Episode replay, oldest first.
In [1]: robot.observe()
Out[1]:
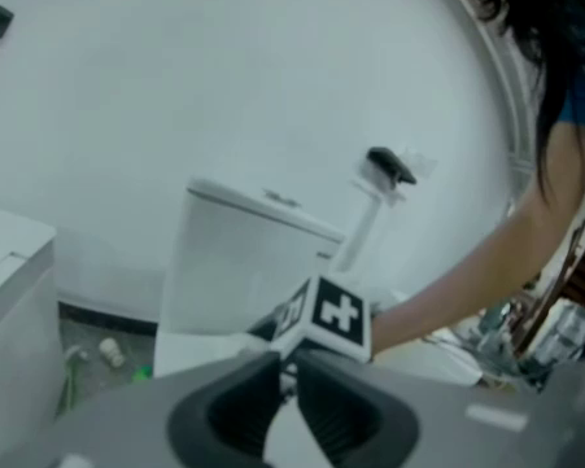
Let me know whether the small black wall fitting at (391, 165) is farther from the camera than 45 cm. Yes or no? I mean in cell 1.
yes

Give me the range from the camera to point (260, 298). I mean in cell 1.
40.7 cm from the camera.

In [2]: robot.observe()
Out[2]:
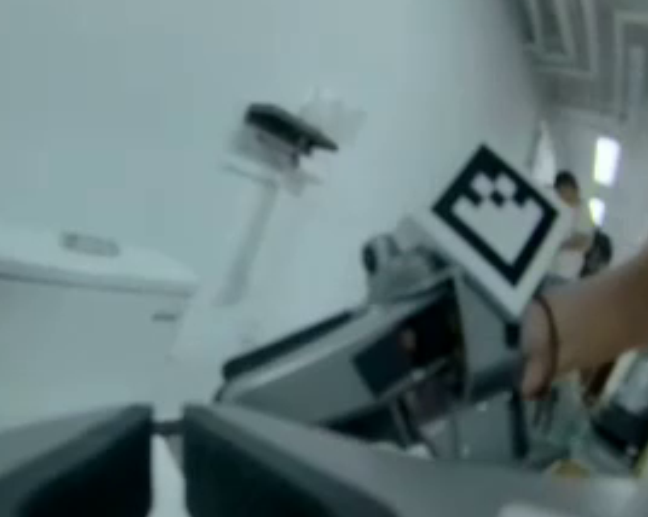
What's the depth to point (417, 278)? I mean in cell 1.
It's roughly 135.0 cm from the lens.

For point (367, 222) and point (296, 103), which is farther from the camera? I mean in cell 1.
Point (367, 222) sits farther back.

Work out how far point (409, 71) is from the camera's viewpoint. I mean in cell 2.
Estimated at 141.0 cm.

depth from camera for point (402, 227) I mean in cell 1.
106.7 cm, roughly.

